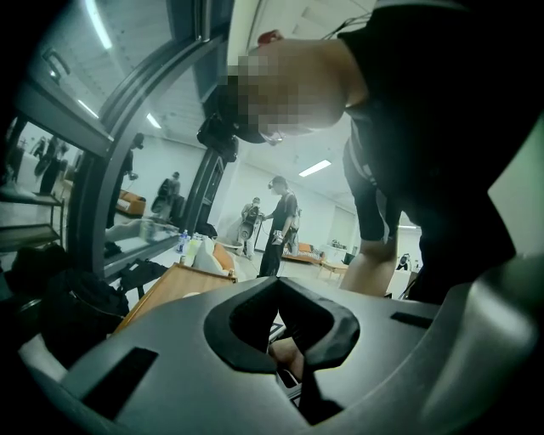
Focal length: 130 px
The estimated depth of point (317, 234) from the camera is 4.78 m.
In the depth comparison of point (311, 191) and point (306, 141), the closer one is point (306, 141).
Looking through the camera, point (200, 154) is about 3.53 m away.
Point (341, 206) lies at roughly 5.03 m from the camera.
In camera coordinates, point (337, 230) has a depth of 4.96 m.
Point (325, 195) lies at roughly 4.94 m from the camera.
